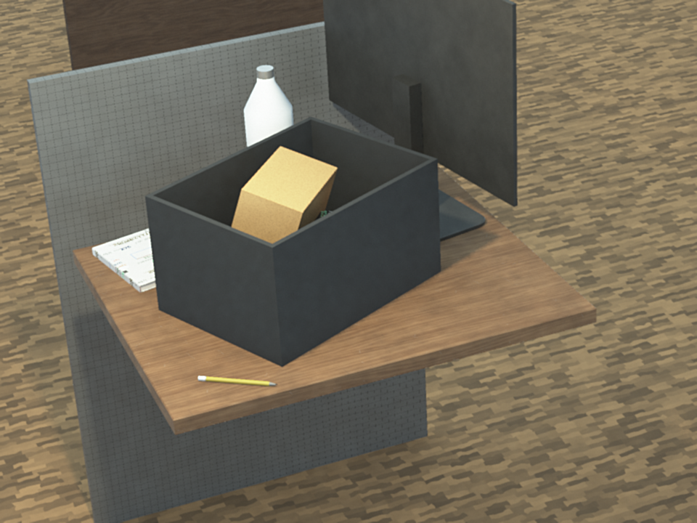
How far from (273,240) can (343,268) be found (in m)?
0.124

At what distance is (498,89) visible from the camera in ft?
9.513

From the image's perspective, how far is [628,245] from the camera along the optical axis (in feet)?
15.217

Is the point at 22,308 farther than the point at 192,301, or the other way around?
the point at 22,308

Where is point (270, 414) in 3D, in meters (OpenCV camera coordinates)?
(-0.167, 0.326, 3.708)

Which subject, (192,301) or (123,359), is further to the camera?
(123,359)

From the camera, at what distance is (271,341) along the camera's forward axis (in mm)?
2807

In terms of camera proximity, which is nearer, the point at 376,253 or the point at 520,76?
the point at 376,253

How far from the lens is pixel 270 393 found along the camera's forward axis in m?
2.747

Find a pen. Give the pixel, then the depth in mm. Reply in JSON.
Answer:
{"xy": [236, 380], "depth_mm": 2773}

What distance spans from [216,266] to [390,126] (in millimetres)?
567

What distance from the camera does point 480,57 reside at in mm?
2917

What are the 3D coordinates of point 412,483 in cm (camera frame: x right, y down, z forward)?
(13.9, 47.9, 374.8)

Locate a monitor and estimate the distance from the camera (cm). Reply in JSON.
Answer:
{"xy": [433, 86], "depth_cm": 306.8}

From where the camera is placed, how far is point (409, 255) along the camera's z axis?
2.982 m

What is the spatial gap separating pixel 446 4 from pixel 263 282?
0.592 m

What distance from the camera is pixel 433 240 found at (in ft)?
9.911

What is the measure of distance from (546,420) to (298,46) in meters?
1.109

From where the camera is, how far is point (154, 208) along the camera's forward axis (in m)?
2.887
